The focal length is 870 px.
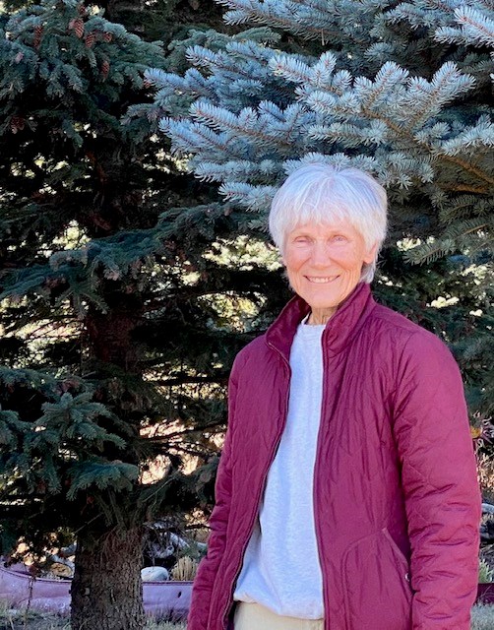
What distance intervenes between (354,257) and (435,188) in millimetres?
874

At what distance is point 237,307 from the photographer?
645 centimetres

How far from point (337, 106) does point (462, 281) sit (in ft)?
12.9

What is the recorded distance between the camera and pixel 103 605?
18.9 feet

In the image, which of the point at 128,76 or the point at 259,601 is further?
the point at 128,76

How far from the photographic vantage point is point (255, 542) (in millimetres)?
2104

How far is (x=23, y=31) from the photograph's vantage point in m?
4.46

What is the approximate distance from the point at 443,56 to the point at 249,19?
704 mm

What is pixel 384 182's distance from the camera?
104 inches

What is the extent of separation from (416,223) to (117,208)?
286 cm

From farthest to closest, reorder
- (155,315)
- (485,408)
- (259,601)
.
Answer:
(155,315)
(485,408)
(259,601)

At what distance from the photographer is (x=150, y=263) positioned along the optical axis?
464cm

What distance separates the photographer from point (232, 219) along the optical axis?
468cm

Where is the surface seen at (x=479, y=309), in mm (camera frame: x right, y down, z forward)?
(1706, -40, 6359)

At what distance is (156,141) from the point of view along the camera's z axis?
558 centimetres

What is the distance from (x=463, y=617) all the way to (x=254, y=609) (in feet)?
1.59

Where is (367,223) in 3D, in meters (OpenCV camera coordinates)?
(0.29, -0.22, 2.09)

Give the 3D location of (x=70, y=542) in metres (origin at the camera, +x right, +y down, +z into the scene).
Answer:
(-1.12, 1.44, 5.50)

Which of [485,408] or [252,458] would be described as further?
[485,408]

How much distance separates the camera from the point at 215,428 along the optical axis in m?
6.04

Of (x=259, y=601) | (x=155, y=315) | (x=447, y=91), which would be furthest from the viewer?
(x=155, y=315)

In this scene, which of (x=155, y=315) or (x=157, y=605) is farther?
(x=157, y=605)

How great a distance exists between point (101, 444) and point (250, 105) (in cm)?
227
